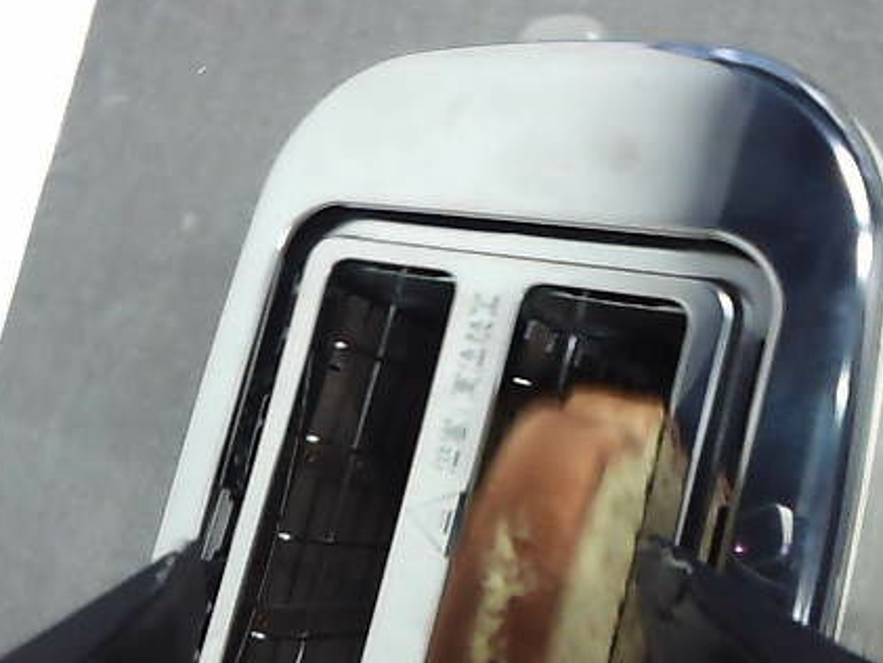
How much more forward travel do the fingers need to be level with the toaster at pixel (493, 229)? around 10.0 centimetres
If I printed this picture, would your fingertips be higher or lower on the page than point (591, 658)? higher
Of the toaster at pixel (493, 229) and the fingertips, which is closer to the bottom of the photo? the fingertips
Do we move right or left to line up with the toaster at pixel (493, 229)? right
